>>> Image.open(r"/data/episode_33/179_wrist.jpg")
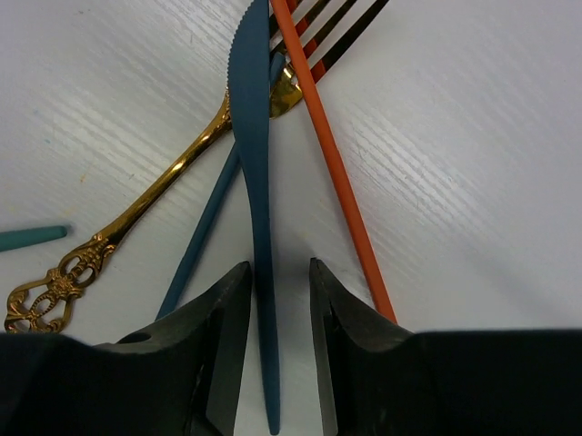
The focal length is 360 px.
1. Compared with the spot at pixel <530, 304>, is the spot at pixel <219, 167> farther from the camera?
No
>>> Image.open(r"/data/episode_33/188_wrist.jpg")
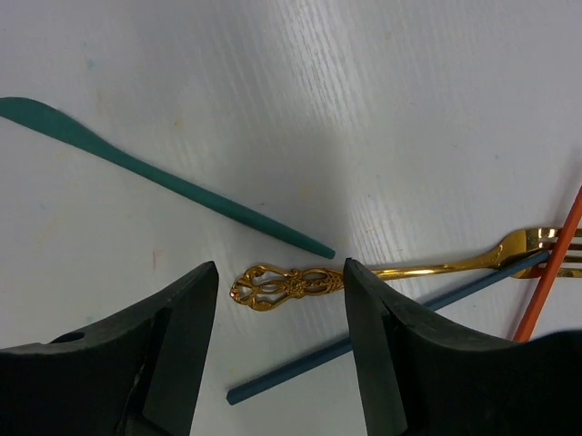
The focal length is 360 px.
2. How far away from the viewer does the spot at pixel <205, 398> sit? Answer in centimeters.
I'd say 20.6 cm.
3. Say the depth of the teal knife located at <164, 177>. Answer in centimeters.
It's roughly 17.8 cm from the lens.
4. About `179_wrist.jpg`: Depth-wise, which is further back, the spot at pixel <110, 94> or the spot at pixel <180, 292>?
Probably the spot at pixel <180, 292>.
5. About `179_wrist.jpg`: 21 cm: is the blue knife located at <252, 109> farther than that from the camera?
No
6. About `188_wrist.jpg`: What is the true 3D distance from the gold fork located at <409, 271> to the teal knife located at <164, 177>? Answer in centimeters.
It's about 13.3 cm.
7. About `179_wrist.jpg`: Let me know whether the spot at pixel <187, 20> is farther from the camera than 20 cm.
No
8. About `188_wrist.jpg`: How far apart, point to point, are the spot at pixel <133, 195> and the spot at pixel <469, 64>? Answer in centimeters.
My estimate is 17.2 cm.
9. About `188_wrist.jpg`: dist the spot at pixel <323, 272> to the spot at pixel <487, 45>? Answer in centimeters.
Around 13.0 cm, point to point.
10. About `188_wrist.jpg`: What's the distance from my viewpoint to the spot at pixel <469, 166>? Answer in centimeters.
Roughly 17.2 cm from the viewpoint.
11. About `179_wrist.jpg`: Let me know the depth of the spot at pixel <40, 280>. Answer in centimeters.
It's 14.6 cm away.
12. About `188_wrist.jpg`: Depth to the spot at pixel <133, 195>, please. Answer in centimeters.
Approximately 18.1 cm.
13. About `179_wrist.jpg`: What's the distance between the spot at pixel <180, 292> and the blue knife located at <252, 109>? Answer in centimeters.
~7.8 cm
